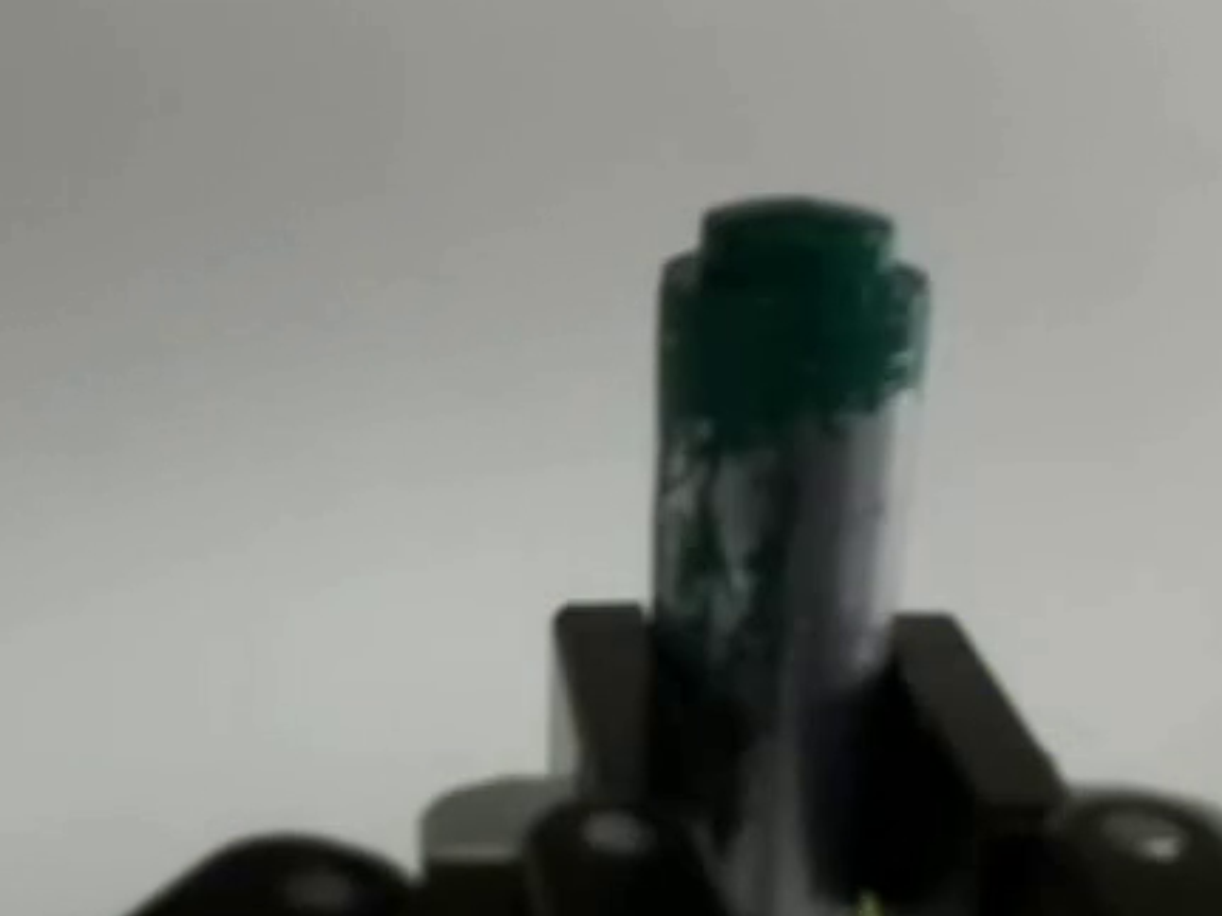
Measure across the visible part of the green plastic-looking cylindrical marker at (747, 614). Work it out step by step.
True size ≈ 1.7 cm
Endpoints: (654, 611), (889, 619)
Size in pixels = √((889 − 654)² + (619 − 611)²) = 235 px
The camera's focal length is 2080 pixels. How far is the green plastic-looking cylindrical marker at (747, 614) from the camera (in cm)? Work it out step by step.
Depth = focal length × true size / size in pixels = 2080 × 1.7 / 235 = 15.0 cm
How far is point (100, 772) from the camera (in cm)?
28.3
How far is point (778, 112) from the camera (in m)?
0.312
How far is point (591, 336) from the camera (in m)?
0.302
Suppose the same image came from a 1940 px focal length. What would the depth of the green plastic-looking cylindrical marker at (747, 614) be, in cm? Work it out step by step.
Depth = focal length × true size / size in pixels = 1940 × 1.7 / 235 = 14.0 cm
